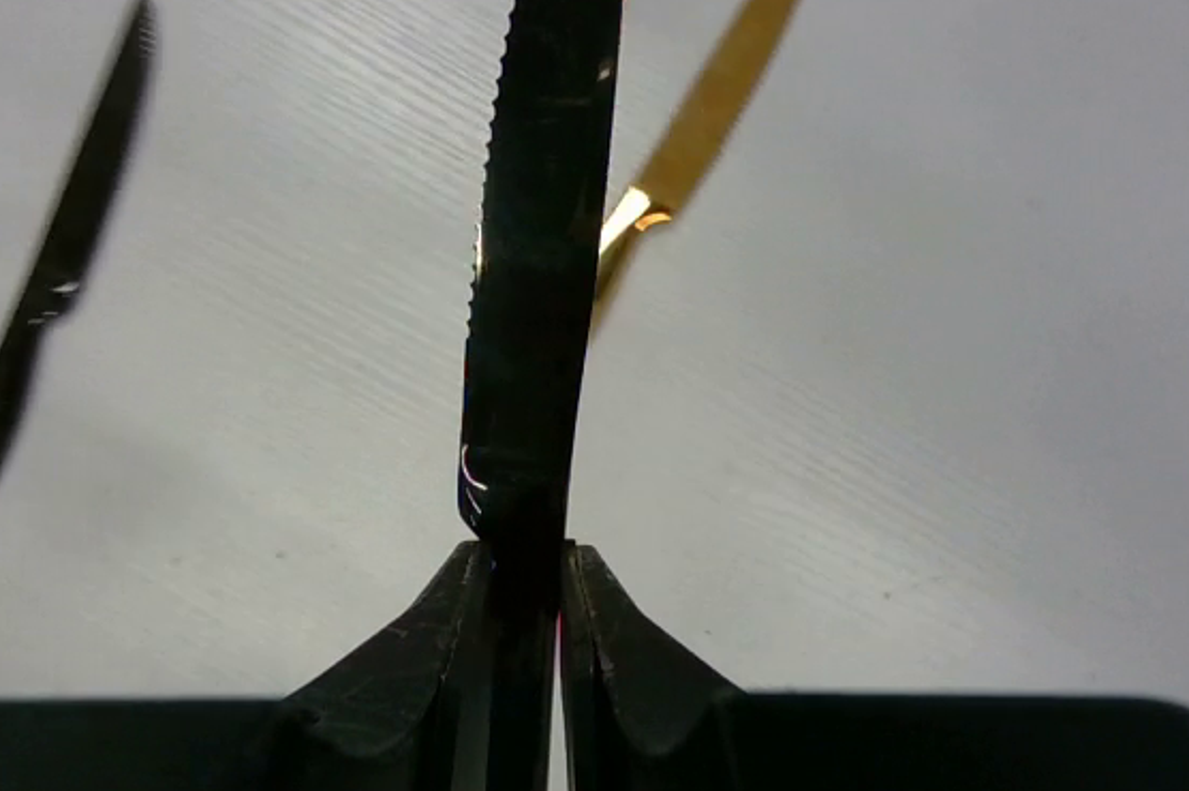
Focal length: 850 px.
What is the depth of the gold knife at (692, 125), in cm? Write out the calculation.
Physical size ≈ 1.9 cm
Opposite edges: (676, 115), (723, 144)
Apparent size = √((723 - 676)² + (144 - 115)²) = 55 px
Depth = focal length × physical size / apparent size = 850 × 1.9 / 55 = 29.4 cm
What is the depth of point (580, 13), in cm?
11.9
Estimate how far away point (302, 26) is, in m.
0.292
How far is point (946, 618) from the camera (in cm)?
28.9
